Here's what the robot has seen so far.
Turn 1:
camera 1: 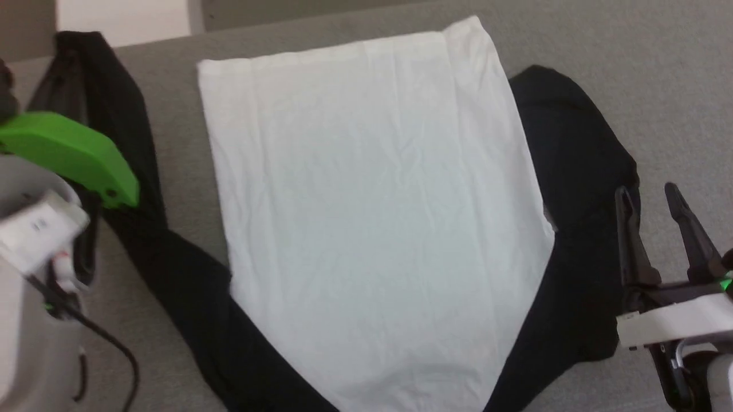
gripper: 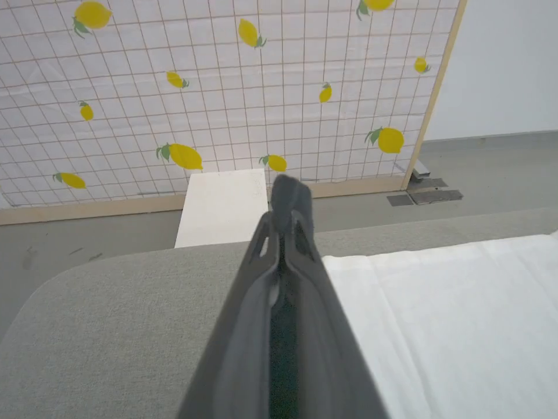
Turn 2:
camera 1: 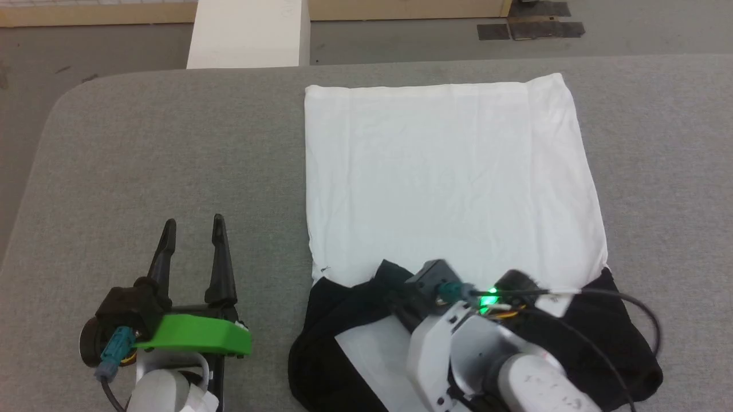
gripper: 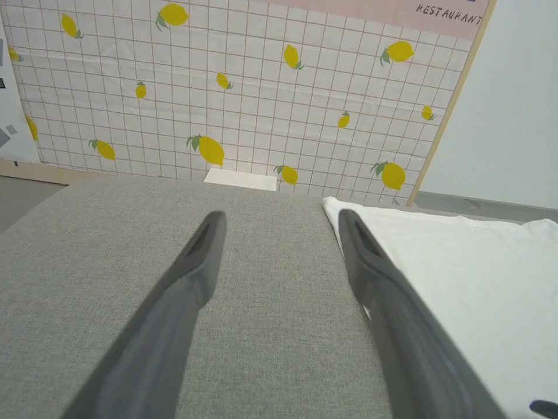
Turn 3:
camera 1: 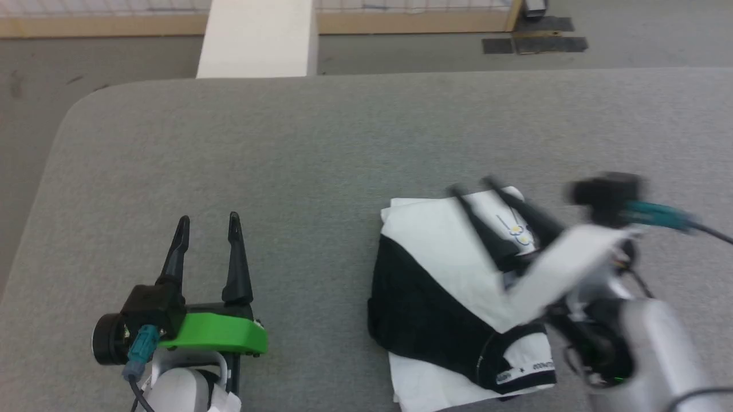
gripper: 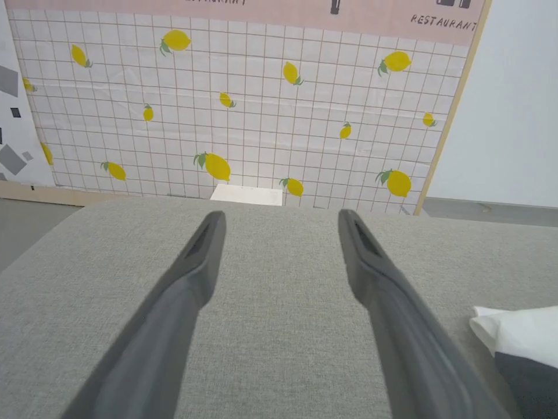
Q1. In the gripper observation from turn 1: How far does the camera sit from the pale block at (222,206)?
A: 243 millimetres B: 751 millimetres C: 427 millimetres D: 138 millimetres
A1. B: 751 millimetres

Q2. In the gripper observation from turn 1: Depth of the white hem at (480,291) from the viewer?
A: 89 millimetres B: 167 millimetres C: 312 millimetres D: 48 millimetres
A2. C: 312 millimetres

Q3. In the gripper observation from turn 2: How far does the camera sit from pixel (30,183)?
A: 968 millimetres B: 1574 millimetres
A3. A: 968 millimetres

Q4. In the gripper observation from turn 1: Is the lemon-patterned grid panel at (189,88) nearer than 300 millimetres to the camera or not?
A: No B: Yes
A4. A: No

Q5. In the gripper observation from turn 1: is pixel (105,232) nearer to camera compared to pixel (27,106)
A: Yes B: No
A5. B: No

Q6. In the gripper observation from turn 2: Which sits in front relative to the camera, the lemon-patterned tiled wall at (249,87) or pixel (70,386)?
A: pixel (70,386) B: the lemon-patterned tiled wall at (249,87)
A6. A: pixel (70,386)

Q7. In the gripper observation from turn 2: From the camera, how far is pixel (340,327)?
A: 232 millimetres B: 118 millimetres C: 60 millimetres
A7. A: 232 millimetres

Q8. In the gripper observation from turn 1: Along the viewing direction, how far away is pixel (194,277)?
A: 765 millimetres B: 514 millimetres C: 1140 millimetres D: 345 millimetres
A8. D: 345 millimetres

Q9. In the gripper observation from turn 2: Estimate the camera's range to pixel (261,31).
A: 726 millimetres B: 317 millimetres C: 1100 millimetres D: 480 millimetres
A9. A: 726 millimetres

